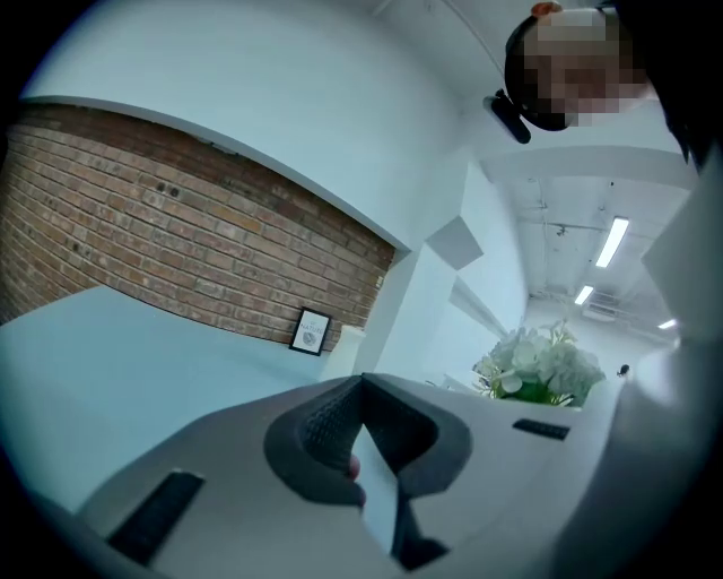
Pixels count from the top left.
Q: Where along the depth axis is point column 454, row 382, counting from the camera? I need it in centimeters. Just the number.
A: 112.9
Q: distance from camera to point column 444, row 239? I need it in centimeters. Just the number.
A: 82.9
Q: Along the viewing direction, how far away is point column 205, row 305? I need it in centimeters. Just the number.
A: 54.0
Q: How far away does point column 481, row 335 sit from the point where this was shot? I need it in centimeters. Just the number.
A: 218.4
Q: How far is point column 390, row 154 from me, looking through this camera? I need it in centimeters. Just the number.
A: 69.6
